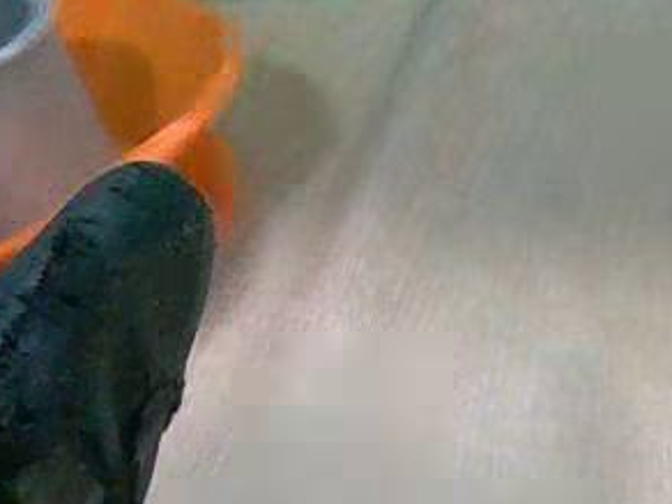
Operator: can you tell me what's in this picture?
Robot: a blurry close-up of a dark gripper finger next to a curved orange object on a pale surface, with a bit of something grey and rounded in the top left corner.
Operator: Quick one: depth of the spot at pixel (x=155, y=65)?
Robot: 388 millimetres
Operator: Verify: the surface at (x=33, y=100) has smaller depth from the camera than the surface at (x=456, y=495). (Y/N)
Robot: N
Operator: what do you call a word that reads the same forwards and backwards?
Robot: a palindrome
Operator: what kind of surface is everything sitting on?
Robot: a pale, smooth surface, maybe light wood
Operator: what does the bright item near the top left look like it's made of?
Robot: probably plastic
